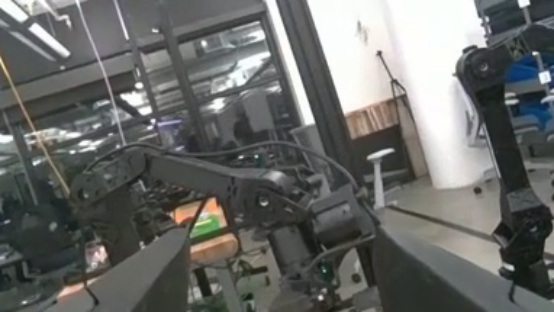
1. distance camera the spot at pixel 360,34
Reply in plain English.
The z-distance from the camera to the spot at pixel 360,34 is 486.2 cm.
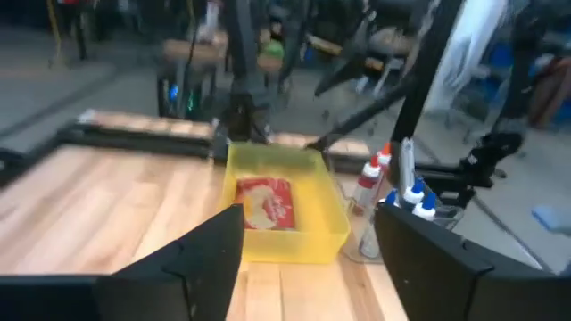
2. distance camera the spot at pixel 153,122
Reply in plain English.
The z-distance from the camera to the spot at pixel 153,122 is 71.9 cm.
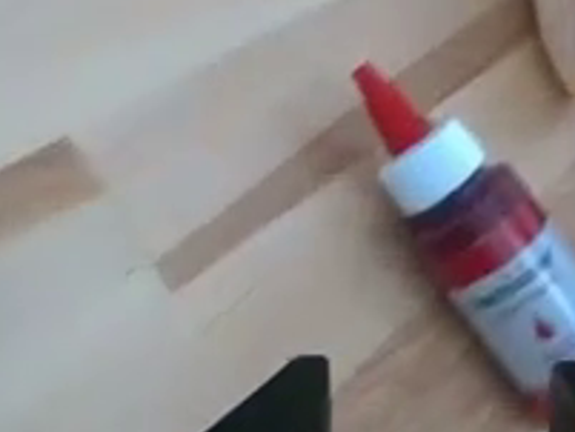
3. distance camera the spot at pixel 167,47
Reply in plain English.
The z-distance from the camera to the spot at pixel 167,47 is 23.9 cm.
